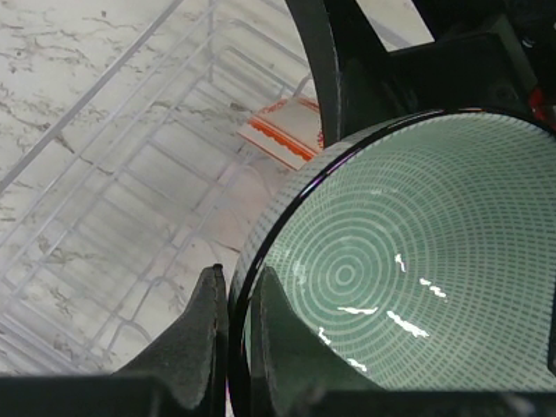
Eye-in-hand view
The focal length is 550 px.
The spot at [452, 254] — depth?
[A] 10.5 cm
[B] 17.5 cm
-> B
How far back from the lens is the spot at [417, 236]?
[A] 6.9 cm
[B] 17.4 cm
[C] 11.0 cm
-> B
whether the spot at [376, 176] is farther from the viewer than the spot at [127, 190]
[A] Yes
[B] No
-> B
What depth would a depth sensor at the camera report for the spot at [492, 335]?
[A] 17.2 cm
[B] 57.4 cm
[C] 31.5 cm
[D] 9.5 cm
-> A
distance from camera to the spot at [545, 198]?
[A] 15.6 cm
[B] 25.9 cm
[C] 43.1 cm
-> A
